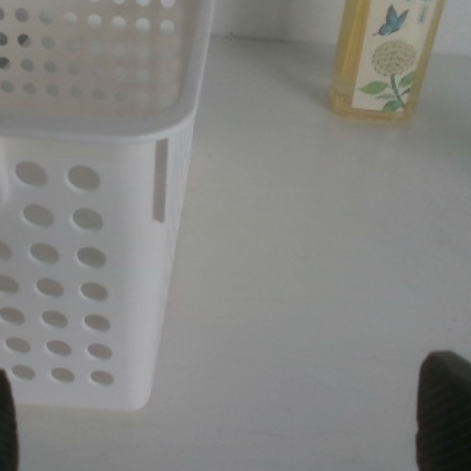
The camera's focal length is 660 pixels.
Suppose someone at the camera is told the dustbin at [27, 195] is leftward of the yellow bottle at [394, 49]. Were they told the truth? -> yes
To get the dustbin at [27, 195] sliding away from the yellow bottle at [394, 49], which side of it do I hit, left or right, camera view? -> right
